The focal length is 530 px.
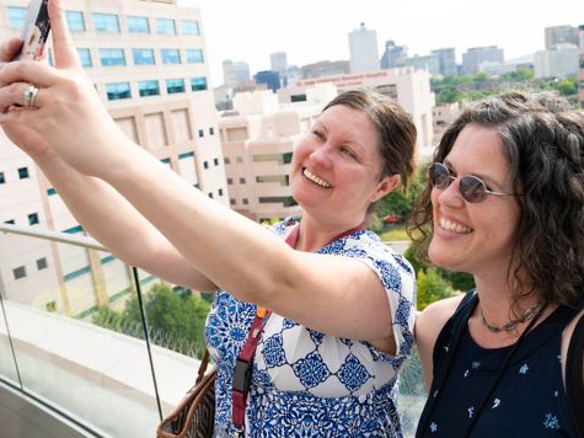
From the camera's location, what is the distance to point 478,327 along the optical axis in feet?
3.05

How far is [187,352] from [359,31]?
4987 centimetres

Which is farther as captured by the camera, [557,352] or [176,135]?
[176,135]

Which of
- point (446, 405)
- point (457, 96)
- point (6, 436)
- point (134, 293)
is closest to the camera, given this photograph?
point (446, 405)

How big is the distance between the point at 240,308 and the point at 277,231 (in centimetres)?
28

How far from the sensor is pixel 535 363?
78cm

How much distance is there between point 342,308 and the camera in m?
0.80

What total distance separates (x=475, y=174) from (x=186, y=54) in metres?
34.7

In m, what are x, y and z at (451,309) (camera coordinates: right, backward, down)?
(0.31, -1.02, 0.17)

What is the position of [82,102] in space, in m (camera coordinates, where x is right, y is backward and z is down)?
(-0.25, -0.64, -0.14)

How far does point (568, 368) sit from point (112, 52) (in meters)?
30.3

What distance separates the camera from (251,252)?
677 mm

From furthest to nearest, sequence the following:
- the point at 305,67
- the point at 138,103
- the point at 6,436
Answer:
1. the point at 305,67
2. the point at 138,103
3. the point at 6,436

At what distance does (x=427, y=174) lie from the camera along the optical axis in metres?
1.00

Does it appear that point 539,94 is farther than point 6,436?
No

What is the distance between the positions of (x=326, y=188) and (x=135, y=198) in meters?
0.49

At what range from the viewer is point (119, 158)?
2.11ft

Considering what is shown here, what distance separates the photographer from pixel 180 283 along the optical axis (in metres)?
1.25

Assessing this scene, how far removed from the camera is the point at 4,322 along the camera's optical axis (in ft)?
8.69

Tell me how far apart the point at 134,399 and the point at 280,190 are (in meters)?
31.3

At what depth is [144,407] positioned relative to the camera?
198 centimetres

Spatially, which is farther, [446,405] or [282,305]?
[446,405]

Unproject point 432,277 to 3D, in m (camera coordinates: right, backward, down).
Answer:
(4.76, -17.92, 1.97)
